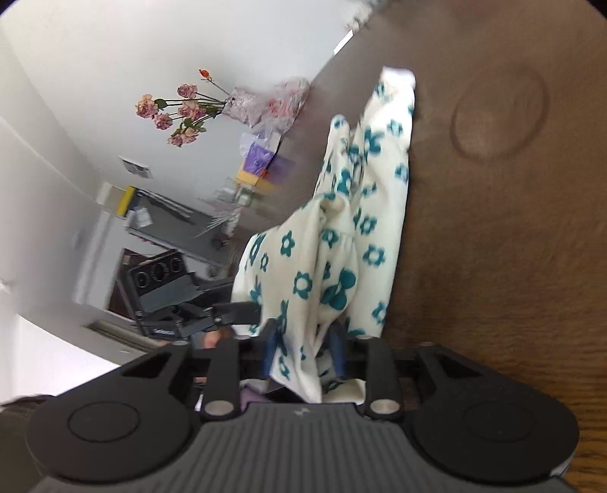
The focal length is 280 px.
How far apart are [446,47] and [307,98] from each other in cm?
63.6

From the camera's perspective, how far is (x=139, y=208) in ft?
9.863

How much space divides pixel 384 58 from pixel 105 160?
3.032 meters

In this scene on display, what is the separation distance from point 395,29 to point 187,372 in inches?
19.38

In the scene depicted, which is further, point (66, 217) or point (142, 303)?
point (66, 217)

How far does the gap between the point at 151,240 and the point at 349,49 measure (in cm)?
319.6

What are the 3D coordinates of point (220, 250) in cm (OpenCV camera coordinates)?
(-100.6, -9.4, 334.4)

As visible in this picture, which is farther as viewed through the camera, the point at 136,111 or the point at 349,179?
the point at 136,111

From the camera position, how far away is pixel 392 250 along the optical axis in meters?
0.165

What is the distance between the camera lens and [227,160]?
67.56 inches

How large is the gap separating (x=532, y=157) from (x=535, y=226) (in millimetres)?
38

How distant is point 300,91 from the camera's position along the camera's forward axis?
753mm

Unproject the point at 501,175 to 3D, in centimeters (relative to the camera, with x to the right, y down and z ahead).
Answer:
(10.2, -4.2, 11.6)

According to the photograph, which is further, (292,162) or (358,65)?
(292,162)

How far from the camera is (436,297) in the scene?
0.137 meters

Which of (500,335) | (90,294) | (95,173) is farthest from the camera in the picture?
(90,294)

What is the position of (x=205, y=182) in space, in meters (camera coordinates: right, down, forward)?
(-0.818, -0.626, 2.212)

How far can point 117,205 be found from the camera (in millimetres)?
3265

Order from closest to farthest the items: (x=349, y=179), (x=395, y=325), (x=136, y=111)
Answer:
1. (x=395, y=325)
2. (x=349, y=179)
3. (x=136, y=111)

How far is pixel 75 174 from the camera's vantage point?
2385mm

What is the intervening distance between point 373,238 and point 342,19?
74.8 cm

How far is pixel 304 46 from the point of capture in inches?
27.26

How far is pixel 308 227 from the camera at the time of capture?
146 mm
